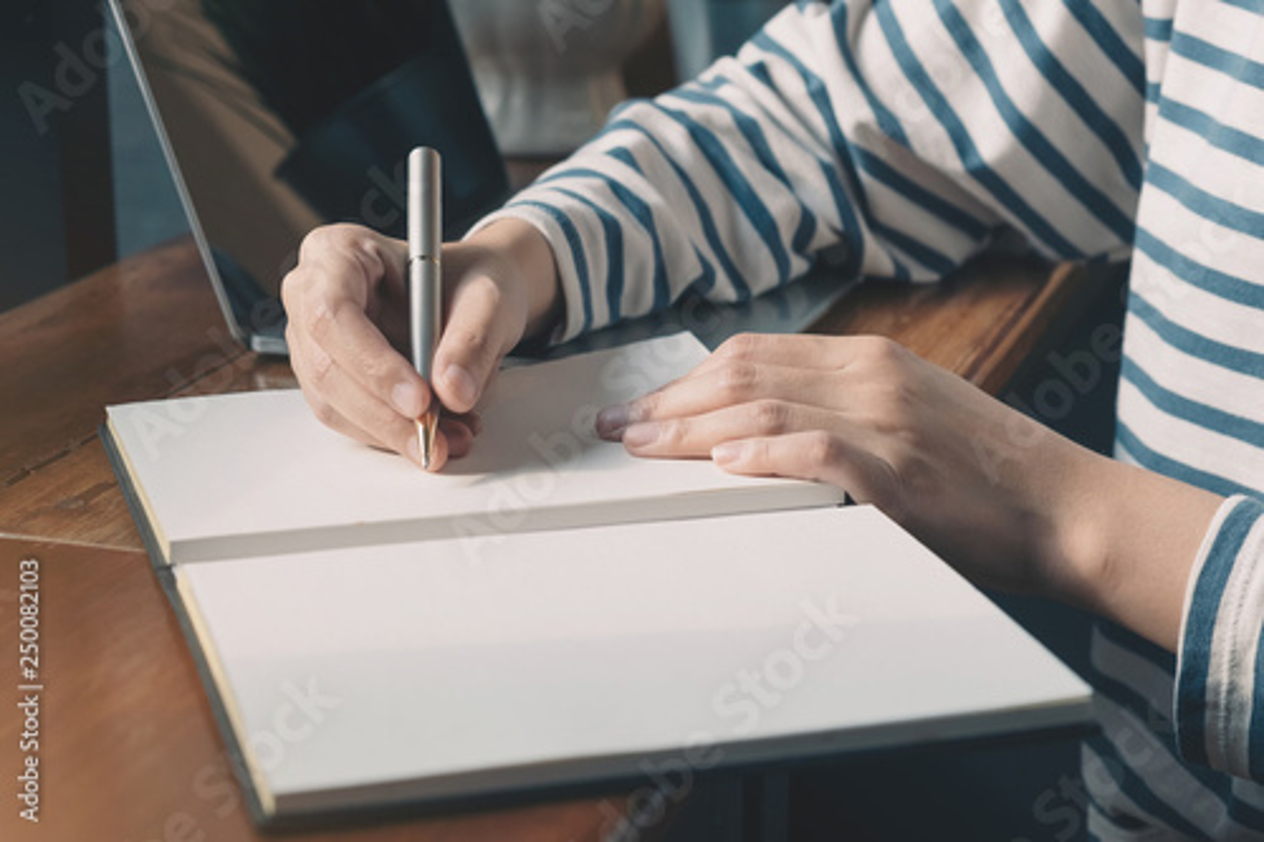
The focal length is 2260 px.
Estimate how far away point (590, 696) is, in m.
0.527
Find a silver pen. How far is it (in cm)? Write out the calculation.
Pixel: (425, 279)
Edge pixels: (423, 147), (428, 466)
Apparent size = sqrt((428 - 423)**2 + (466 - 147)**2) = 319 px
Real size ~ 9.5 cm
Distance from the camera = focal length * real size / apparent size = 2260 * 9.5 / 319 = 67.3 cm
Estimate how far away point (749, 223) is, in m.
0.837
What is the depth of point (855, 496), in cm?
62.9
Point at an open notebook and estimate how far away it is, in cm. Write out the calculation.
Pixel: (549, 600)
Edge pixels: (155, 555), (1080, 683)
Apparent size = sqrt((1080 - 155)**2 + (683 - 555)**2) = 934 px
Real size ~ 23.2 cm
Distance from the camera = focal length * real size / apparent size = 2260 * 23.2 / 934 = 56.1 cm
